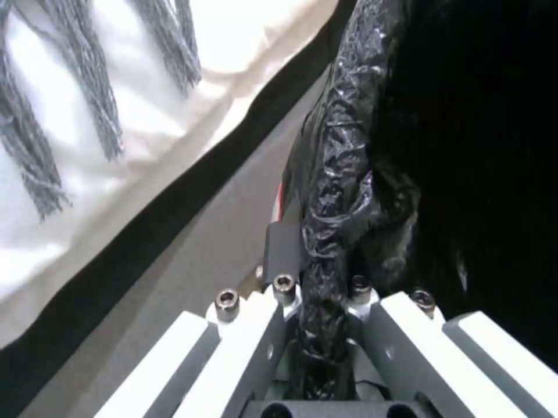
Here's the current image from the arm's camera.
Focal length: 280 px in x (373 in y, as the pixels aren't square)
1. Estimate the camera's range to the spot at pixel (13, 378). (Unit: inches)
10.1in
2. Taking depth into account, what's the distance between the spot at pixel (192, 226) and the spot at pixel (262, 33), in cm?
21.5cm
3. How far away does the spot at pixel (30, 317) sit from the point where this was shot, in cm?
23.5cm
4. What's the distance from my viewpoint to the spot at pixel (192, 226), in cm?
40.5cm
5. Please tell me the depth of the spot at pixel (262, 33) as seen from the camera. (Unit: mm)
330mm
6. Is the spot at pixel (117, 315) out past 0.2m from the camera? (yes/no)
yes
